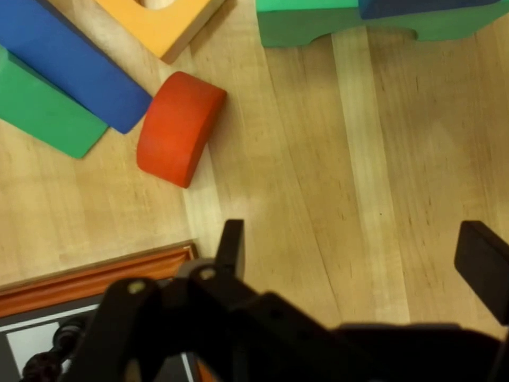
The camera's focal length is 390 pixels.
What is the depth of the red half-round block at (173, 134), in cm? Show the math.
Real size ≈ 7.6 cm
Endpoints: (155, 176), (199, 78)
Size in the image = √((199 - 155)² + (176 - 78)²) = 107 px
Depth = focal length × real size / size in the image = 390 × 7.6 / 107 = 27.7 cm
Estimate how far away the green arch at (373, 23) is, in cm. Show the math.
Real size ≈ 14.9 cm
Endpoints: (258, 23), (490, 23)
Size in the image = 490 - 258 = 232 px
Depth = focal length × real size / size in the image = 390 × 14.9 / 232 = 25.0 cm
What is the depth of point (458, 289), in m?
0.31
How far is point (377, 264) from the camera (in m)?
0.31
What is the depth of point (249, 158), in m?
0.30
